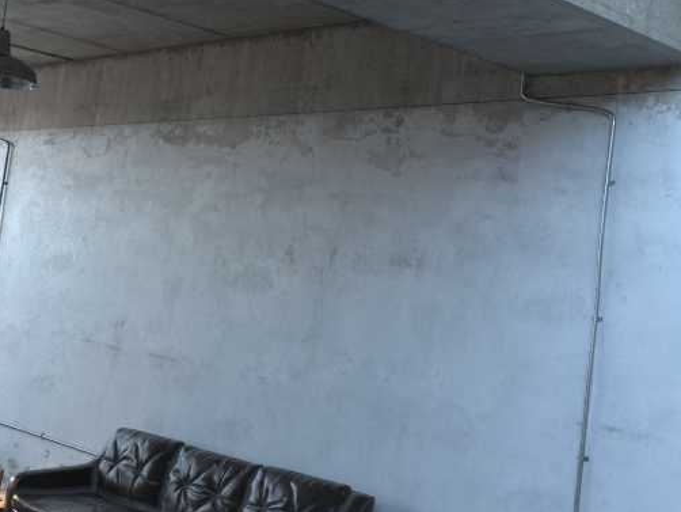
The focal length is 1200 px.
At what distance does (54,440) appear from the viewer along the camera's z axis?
967 centimetres

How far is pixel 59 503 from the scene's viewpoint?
7.94m

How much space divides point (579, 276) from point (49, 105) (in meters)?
5.82

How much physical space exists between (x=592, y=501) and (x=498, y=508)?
597 millimetres

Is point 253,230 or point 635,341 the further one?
point 253,230

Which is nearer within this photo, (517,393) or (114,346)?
(517,393)

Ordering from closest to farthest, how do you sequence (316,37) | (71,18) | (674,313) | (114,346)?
1. (674,313)
2. (316,37)
3. (71,18)
4. (114,346)

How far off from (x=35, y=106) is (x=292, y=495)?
506cm

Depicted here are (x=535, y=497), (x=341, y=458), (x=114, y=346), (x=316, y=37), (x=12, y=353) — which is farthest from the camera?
(x=12, y=353)

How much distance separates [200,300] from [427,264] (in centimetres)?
217

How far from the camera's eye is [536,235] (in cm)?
645

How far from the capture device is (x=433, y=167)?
7054 mm

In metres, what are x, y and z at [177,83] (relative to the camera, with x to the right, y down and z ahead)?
(-1.24, -1.30, 9.07)

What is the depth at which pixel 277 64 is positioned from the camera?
8.22 m

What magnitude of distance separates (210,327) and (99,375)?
140 cm

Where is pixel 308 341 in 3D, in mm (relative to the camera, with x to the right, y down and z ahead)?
(-200, 539, 7669)

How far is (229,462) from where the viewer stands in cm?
763

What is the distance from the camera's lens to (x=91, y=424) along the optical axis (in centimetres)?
935

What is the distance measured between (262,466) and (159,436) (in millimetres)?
1097

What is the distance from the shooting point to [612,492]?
19.5 ft

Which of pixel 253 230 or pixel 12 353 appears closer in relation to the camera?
pixel 253 230

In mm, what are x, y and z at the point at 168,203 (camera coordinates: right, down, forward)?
(-1274, -396, 8963)

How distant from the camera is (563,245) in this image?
6313 millimetres
